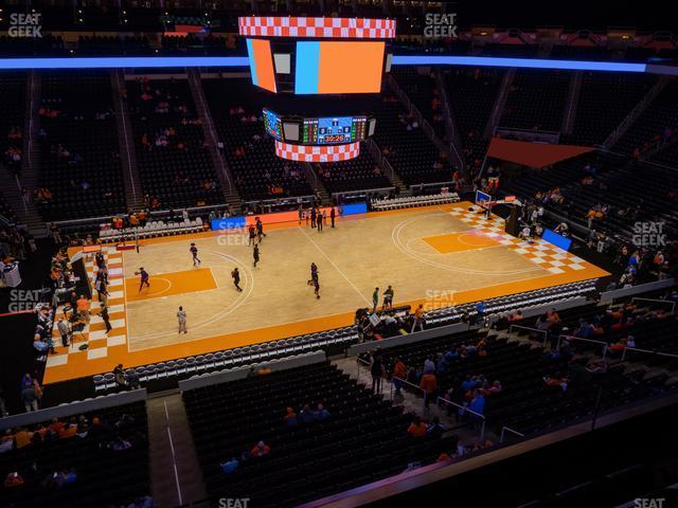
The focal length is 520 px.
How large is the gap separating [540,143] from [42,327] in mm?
32993

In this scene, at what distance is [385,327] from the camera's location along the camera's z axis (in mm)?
19297

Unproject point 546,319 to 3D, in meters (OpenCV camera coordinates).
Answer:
(7.06, 2.22, 17.86)

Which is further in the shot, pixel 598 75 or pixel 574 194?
pixel 598 75

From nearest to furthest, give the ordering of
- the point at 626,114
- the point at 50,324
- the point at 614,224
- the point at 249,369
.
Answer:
the point at 249,369 < the point at 50,324 < the point at 614,224 < the point at 626,114

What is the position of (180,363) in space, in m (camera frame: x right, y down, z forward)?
(-5.11, 3.54, 16.92)

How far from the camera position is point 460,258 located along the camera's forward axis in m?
26.2

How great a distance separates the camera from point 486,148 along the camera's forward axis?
131 feet

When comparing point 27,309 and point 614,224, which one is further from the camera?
point 614,224

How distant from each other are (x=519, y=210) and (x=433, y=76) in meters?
21.8

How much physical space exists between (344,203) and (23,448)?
81.3ft

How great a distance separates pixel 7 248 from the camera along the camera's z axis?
2444cm

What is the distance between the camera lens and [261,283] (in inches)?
922

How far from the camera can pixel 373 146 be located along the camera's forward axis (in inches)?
1545

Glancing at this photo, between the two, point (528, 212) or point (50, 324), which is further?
point (528, 212)

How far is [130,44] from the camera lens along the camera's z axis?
112ft

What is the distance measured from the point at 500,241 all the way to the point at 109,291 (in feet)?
64.7

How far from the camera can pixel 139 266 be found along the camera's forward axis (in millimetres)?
25141

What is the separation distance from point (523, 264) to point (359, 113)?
41.3 feet

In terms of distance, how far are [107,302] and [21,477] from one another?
12168 mm

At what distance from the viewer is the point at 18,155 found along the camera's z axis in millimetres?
31203

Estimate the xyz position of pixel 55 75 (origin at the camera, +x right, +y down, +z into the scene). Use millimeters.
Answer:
(-20254, -12758, 37469)

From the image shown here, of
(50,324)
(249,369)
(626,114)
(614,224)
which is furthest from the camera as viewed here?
(626,114)
